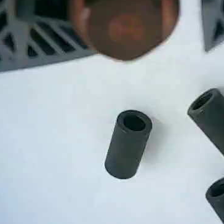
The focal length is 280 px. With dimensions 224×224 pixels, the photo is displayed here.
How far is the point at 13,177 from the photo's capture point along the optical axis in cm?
21.3

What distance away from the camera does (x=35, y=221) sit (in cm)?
20.7

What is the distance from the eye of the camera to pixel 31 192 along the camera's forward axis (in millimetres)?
214

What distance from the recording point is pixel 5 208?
0.20 m

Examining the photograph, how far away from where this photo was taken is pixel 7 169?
0.701ft

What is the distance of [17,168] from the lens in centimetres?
21.7

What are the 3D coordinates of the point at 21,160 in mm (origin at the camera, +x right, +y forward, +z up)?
(-72, 221, -38)

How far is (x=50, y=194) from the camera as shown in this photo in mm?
220

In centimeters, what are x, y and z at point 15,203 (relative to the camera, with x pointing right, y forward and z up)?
(-7.1, 20.6, -6.7)

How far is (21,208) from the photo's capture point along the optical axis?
0.21 meters

